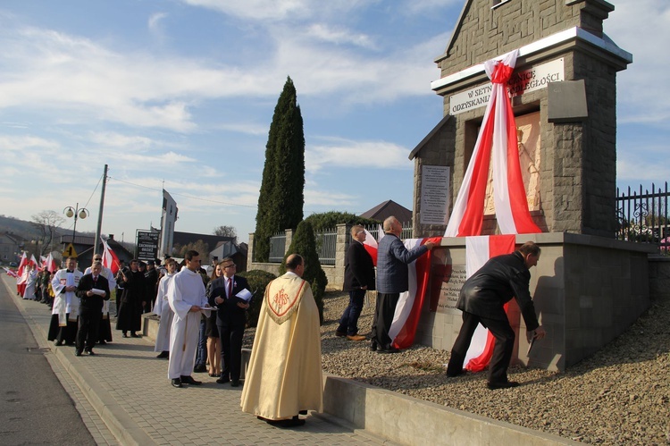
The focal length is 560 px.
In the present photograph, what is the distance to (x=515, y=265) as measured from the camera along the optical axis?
6.11 meters

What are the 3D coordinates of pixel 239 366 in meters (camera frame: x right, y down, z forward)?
(-1.40, 2.12, 8.22)

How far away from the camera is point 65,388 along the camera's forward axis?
8453 mm

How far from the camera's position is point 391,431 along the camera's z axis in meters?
5.54

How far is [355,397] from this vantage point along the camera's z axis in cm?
612

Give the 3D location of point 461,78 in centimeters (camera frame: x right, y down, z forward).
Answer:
(251, -288, 1109)

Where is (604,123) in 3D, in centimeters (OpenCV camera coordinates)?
(452, -166, 936)

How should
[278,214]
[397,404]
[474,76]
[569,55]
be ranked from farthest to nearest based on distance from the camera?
[278,214] → [474,76] → [569,55] → [397,404]

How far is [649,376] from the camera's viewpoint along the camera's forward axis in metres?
5.68

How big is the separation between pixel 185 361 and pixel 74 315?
512cm

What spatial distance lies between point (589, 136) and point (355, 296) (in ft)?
15.1

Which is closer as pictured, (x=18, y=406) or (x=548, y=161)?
(x=18, y=406)

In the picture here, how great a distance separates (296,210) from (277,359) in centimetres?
2120

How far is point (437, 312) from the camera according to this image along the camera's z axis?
8.20 m

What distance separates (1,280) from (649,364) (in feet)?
209

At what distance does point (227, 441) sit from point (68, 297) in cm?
785

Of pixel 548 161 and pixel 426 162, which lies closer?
pixel 548 161

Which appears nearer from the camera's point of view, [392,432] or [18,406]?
[392,432]

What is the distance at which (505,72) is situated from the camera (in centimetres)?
992

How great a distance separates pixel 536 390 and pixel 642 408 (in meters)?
1.03

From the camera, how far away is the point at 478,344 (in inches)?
276

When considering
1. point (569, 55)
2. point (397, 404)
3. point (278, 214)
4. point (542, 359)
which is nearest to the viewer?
point (397, 404)

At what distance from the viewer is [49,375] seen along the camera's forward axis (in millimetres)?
9367
